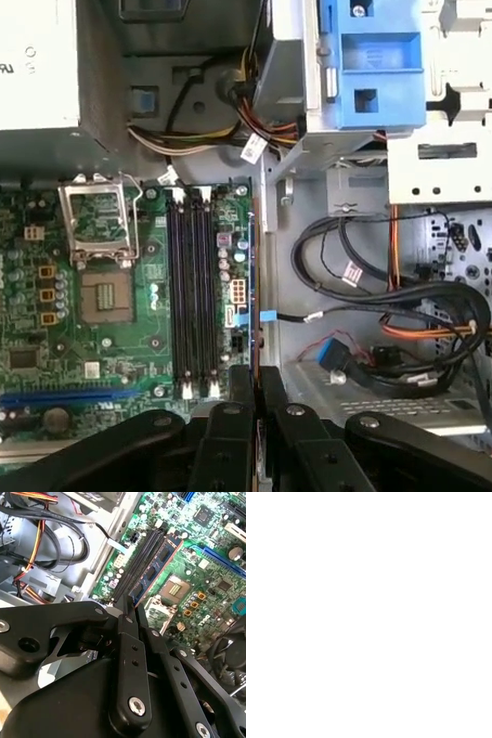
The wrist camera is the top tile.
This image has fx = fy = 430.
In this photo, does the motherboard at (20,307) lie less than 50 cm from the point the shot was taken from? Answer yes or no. yes
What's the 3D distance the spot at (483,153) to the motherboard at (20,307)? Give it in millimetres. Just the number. 328
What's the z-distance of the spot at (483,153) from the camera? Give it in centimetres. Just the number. 20.8
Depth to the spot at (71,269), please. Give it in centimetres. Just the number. 33.0
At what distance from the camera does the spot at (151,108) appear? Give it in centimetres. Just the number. 34.5
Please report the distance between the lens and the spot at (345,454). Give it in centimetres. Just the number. 9.0
